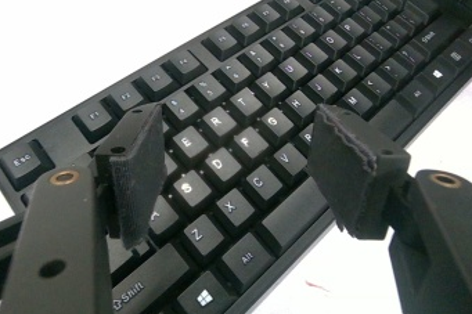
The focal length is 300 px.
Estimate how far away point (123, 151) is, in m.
0.08
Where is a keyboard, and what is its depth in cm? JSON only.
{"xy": [375, 51], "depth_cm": 18.6}
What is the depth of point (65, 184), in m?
0.07
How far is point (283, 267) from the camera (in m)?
0.13
